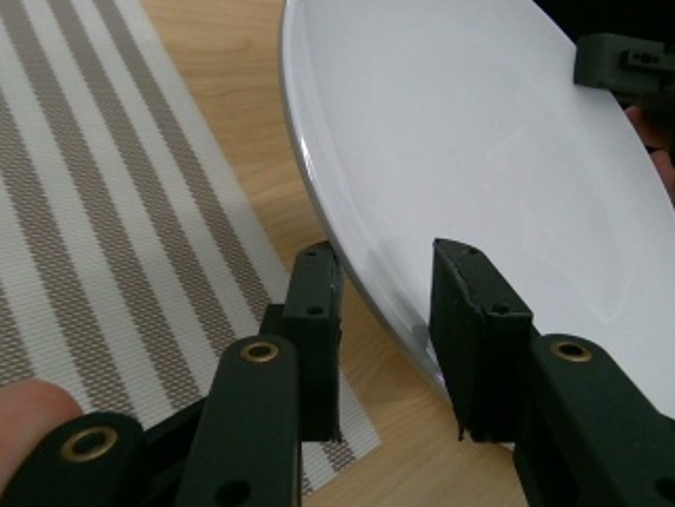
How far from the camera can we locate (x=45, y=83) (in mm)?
204

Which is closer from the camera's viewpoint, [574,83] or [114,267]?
[114,267]

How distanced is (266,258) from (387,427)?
0.093m

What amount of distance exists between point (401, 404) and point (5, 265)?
167 mm

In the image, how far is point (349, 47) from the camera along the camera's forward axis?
0.155m

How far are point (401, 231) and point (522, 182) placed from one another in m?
0.078

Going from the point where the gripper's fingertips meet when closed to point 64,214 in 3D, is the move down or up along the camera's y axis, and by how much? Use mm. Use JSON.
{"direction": "up", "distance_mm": 23}

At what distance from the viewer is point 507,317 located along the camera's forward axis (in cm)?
7.1

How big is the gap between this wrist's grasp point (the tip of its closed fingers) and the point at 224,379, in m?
0.058

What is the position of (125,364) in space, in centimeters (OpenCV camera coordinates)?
(-7.5, 3.9, 16.2)

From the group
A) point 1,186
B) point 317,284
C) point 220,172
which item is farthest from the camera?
point 220,172

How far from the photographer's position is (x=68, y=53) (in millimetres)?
218

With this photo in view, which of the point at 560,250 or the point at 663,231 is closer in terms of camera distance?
the point at 560,250

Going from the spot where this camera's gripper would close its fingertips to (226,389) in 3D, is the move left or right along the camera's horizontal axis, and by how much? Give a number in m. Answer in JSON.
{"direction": "left", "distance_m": 0.026}

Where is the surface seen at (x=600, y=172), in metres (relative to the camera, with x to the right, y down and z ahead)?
(0.122, -0.038, 0.209)

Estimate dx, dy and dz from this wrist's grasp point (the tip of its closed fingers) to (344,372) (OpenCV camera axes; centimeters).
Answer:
(-0.8, 4.6, 9.2)

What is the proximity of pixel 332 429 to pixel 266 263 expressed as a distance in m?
0.141

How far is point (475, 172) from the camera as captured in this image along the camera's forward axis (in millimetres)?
177

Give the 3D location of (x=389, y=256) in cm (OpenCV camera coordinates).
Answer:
(1.4, 0.1, 12.7)

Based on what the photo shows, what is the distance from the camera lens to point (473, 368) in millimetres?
75

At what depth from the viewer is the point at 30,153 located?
0.604ft

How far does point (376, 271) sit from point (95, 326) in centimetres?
11.3

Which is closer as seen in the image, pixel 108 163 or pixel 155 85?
pixel 108 163

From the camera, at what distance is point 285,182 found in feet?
0.810

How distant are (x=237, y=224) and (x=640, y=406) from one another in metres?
0.185

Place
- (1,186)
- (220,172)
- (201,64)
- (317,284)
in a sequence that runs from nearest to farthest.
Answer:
(317,284) < (1,186) < (220,172) < (201,64)

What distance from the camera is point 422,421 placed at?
212mm
